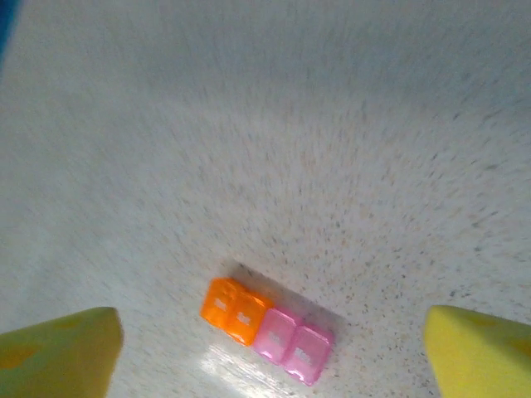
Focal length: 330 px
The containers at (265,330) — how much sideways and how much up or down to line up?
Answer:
Left 0.3 cm; down 13.9 cm.
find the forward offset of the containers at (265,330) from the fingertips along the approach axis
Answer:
~12.4 cm.
